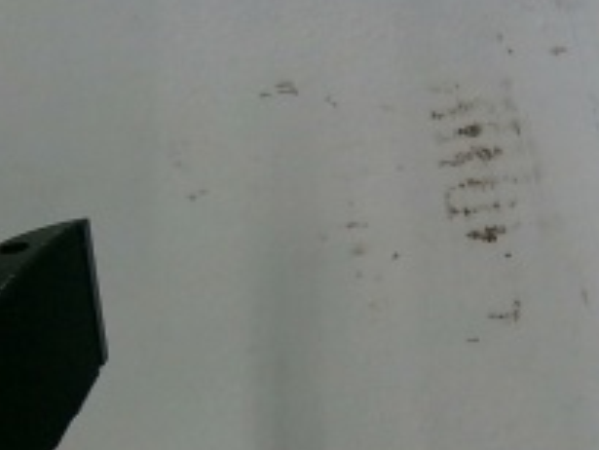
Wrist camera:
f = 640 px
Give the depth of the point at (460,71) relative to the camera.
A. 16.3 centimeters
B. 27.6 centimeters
B.
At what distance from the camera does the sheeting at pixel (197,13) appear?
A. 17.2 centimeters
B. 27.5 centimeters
B.
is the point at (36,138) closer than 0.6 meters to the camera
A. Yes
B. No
A.
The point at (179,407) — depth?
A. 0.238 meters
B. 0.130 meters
A.
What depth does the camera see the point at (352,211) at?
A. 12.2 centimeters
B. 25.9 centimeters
B.
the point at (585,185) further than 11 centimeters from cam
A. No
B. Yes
B.
